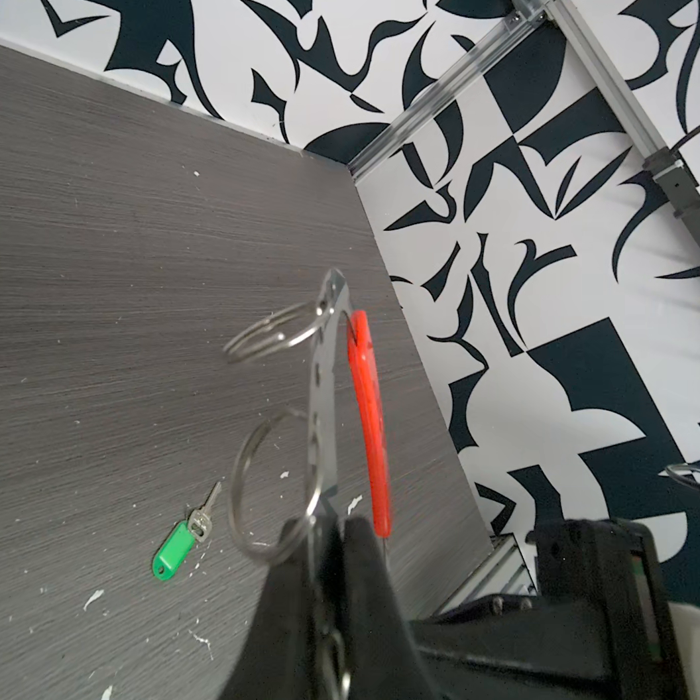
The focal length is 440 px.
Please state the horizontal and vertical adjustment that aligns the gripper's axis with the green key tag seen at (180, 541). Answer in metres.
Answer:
Left by 0.124 metres; down by 0.275 metres.
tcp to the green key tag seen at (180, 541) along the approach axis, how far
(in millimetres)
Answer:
Approx. 202 millimetres.
